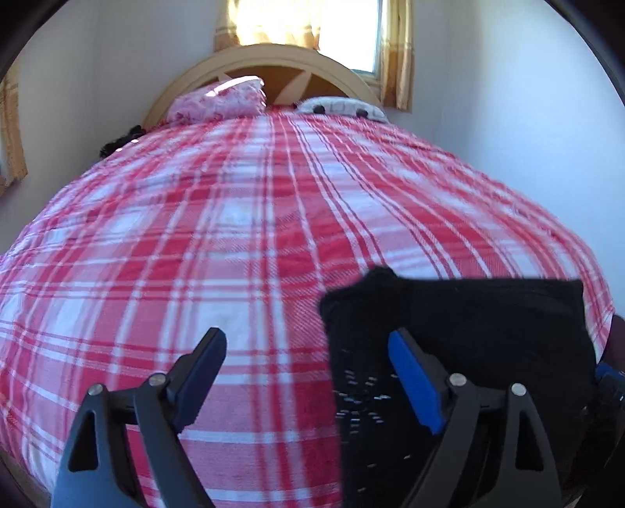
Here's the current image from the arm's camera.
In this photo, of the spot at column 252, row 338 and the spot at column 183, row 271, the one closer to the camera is the spot at column 252, row 338.
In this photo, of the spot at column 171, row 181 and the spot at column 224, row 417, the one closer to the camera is the spot at column 224, row 417.
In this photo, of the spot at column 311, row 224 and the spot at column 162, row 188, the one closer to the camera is the spot at column 311, row 224.
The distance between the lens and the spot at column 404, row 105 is 54.4 inches.
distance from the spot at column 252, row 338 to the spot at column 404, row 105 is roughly 75.8 inches
